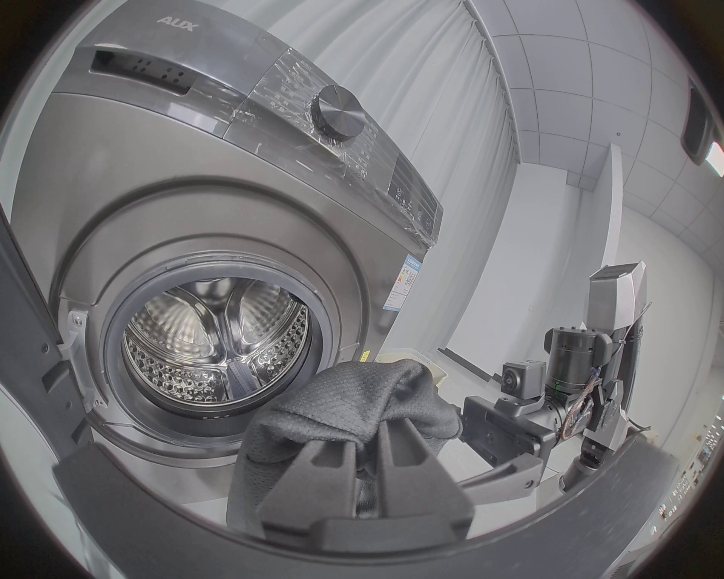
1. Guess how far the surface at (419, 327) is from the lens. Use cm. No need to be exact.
approx. 161 centimetres
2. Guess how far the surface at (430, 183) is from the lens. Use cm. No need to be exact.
approx. 96 centimetres
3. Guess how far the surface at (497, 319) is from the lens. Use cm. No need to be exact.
approx. 202 centimetres
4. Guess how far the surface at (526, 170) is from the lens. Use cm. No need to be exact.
approx. 193 centimetres
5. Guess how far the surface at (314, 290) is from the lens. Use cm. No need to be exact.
approx. 25 centimetres
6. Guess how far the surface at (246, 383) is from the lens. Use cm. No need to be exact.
approx. 42 centimetres
